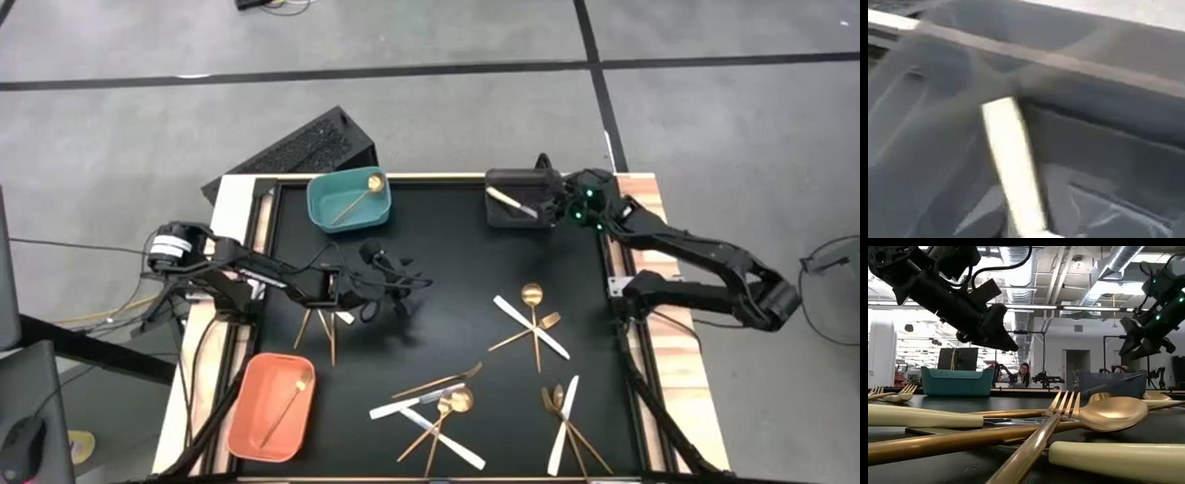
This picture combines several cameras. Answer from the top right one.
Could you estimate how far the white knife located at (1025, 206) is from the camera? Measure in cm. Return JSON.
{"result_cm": 23.4}

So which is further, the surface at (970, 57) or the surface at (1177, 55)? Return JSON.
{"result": "surface at (970, 57)"}

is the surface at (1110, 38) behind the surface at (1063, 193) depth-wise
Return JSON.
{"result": false}

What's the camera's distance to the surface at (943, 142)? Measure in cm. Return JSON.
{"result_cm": 29.7}

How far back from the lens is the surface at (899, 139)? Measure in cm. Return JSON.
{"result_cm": 30.9}

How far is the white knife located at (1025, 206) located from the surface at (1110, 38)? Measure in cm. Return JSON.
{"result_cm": 9.2}

